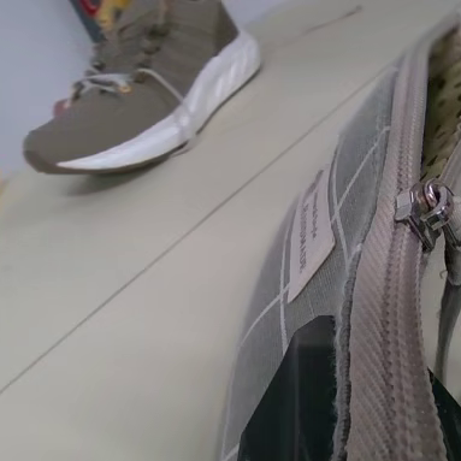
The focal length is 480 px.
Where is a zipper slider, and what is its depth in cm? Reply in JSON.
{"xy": [425, 207], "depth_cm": 8.1}
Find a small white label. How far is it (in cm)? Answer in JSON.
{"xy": [313, 241], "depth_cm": 12.5}
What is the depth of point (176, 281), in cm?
25.7
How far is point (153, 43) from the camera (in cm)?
40.5
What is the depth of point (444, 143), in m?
0.112
